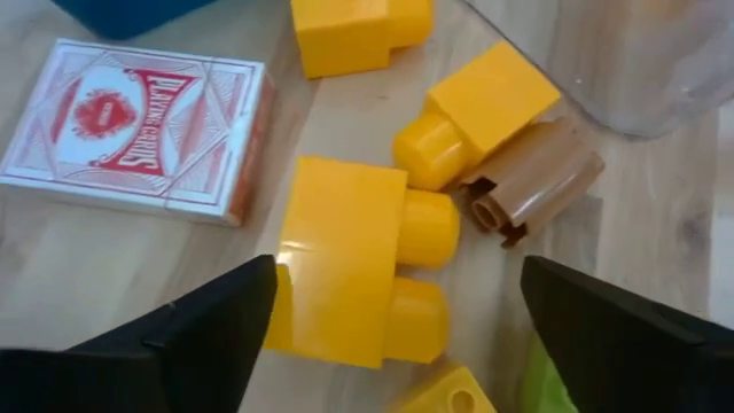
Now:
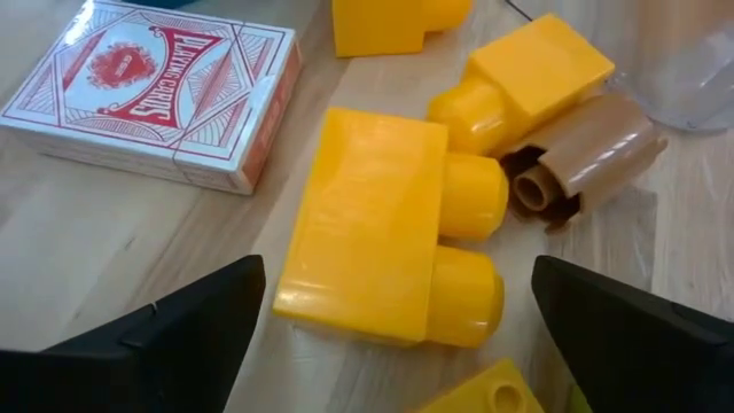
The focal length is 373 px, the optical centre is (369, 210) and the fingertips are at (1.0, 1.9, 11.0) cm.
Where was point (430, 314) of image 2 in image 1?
[385, 343]
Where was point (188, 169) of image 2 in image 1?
[180, 214]
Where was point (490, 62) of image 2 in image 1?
[446, 101]
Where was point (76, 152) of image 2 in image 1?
[74, 199]
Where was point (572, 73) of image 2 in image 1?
[521, 108]
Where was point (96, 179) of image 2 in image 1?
[97, 219]
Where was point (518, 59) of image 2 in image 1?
[473, 94]
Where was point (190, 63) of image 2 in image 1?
[168, 107]
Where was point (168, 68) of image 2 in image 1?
[147, 114]
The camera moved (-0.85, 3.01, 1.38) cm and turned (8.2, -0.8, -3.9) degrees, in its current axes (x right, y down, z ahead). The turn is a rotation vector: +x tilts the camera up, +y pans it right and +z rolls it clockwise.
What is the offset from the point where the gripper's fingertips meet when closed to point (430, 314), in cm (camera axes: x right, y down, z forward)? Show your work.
Same point in image 1: (385, 343)
Lens distortion: small
Corrected for the turn = (385, 343) rotated by (-8.2, 0.8, 3.9) degrees = (380, 408)
Disparity in y = 408 - 314 = 94 px
Pixels from centre = 408 - 210 = 198 px
Depth = (focal length · move down - pixels from centre · move ahead) / disparity = (373 · 3.01 - 198 · 1.38) / 94 = (1122.73 - 273.24) / 94 = 849.49 / 94 = 9.0 cm
Right of the camera = (x - centre x) · depth / focal length = (430 - 369) · 9.0 / 373 = 1.5 cm
Down from the camera = (y - centre y) · depth / focal length = (314 - 210) · 9.0 / 373 = 2.5 cm
Offset = (right, down, depth) - fingertips = (1.5, 2.5, 9.0) - (1.0, 1.9, 11.0) = (0.5, 0.6, -2.0) cm
Between the fingers? yes
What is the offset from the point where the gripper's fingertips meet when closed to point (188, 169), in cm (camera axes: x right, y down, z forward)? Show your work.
Same point in image 1: (180, 214)
Lens distortion: small
Corrected for the turn = (180, 214) rotated by (-8.2, 0.8, 3.9) degrees = (183, 255)
Disparity in y = 255 - 169 = 86 px
Pixels from centre = 255 - 210 = 45 px
Depth = (focal length · move down - pixels from centre · move ahead) / disparity = (373 · 3.01 - 45 · 1.38) / 86 = (1122.73 - 62.1) / 86 = 1060.63 / 86 = 12.3 cm
Right of the camera = (x - centre x) · depth / focal length = (188 - 369) · 12.3 / 373 = -6.0 cm
Down from the camera = (y - centre y) · depth / focal length = (169 - 210) · 12.3 / 373 = -1.4 cm
Offset = (right, down, depth) - fingertips = (-6.0, -1.4, 12.3) - (1.0, 1.9, 11.0) = (-7.0, -3.3, 1.3) cm
Between the fingers? no
